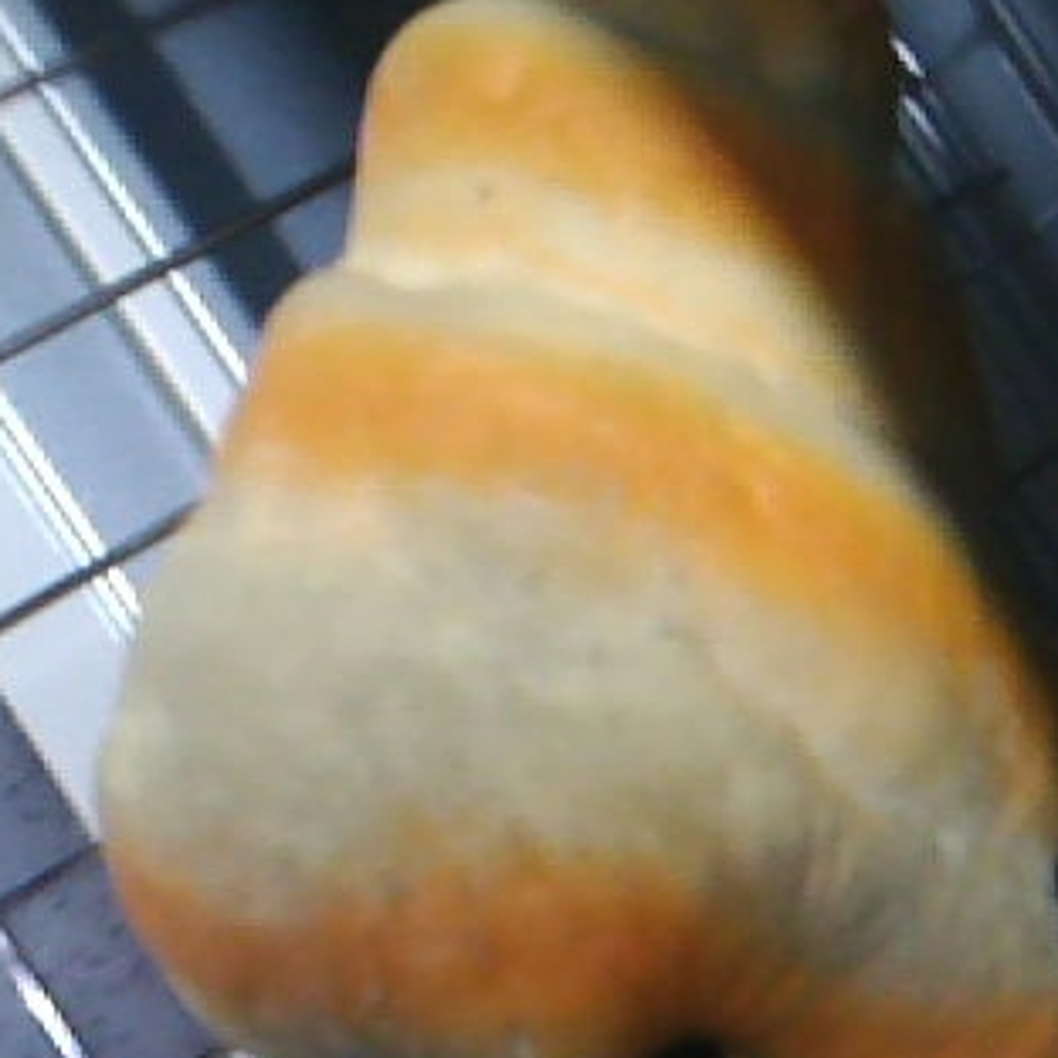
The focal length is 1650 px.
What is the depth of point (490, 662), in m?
0.113
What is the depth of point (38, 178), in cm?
20.8
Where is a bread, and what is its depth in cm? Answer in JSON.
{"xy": [584, 720], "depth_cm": 11.2}
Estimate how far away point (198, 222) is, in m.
0.215
